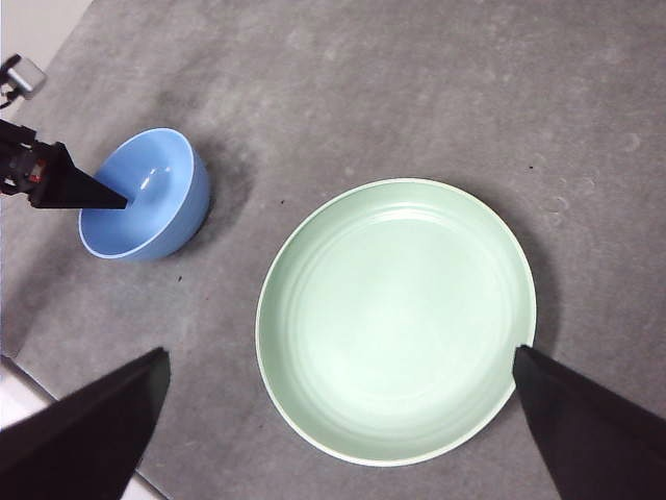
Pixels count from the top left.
Would the bowl @ 156,169 survive a crop that discards the left half of the image?
A. no B. yes
A
Which side edge of the image, right or left, would the bowl @ 156,169 reach if pushed sideways along the longest route out?
A. right B. left
A
